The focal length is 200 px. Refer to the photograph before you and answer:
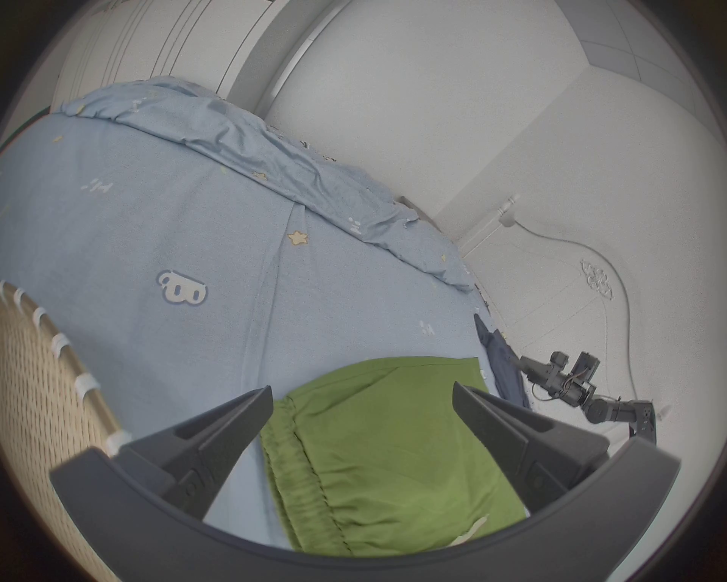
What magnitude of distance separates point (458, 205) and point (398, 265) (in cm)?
135.5

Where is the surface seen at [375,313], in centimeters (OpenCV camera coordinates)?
(2.0, 3.6, 31.6)

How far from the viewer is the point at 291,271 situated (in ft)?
0.832

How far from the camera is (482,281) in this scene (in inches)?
41.87

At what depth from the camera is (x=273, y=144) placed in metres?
0.354

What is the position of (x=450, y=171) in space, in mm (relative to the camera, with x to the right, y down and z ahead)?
(698, -960, 1350)

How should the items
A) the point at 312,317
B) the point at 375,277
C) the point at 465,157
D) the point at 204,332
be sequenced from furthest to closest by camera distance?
1. the point at 465,157
2. the point at 375,277
3. the point at 312,317
4. the point at 204,332

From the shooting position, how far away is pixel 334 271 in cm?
31.4

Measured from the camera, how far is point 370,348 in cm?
26.2

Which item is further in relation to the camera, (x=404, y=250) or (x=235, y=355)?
(x=404, y=250)

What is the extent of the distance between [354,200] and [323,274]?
25.4 centimetres

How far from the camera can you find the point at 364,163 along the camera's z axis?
1254 mm

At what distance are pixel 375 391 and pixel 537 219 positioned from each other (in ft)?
4.239

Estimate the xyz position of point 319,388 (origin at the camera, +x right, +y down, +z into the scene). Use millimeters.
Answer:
(-39, 87, 164)

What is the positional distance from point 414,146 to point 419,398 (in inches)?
60.98

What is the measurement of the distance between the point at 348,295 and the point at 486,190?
1566mm

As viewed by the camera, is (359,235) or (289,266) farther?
(359,235)

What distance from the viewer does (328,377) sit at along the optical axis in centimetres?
17.8

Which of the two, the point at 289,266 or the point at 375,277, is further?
the point at 375,277

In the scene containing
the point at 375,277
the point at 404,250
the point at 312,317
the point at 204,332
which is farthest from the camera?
the point at 404,250

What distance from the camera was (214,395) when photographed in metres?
0.119

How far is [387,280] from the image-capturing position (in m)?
0.411

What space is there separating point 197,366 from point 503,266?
1278mm
